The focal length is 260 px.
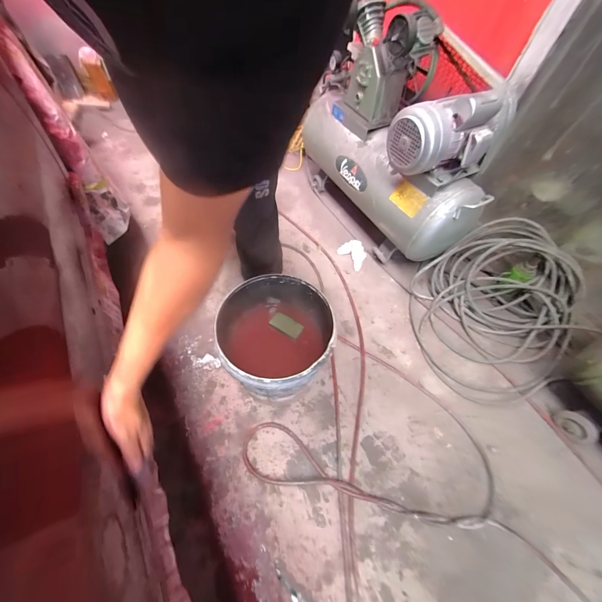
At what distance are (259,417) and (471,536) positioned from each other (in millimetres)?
690

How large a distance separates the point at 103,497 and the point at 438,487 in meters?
0.863

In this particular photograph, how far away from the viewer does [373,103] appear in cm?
102.5

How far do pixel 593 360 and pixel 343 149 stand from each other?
1161mm

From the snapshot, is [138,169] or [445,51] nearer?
[445,51]

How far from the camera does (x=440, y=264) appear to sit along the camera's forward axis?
1.149m

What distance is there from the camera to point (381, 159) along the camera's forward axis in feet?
3.378

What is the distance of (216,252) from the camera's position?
0.322m

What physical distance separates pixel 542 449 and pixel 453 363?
0.338 meters

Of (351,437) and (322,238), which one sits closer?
(351,437)

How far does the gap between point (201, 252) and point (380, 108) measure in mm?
1098

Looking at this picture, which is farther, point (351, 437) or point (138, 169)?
point (138, 169)

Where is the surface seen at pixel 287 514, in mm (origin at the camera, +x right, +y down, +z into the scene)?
(-37, 600, 742)

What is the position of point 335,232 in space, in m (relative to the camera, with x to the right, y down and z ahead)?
(0.174, -0.347, 1.339)

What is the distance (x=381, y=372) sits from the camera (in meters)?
0.972

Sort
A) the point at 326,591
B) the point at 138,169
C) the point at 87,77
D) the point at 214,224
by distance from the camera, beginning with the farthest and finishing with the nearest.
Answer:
the point at 87,77 → the point at 138,169 → the point at 326,591 → the point at 214,224

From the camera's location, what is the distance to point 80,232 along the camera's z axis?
714 mm

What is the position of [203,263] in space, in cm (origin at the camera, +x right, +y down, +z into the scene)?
(-12.0, -4.6, 32.3)

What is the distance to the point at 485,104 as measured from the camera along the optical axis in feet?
2.372

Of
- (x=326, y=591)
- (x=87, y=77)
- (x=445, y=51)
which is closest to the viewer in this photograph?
(x=326, y=591)

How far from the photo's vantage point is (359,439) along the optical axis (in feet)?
2.792

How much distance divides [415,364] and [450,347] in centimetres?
17.4

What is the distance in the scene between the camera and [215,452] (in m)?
0.801
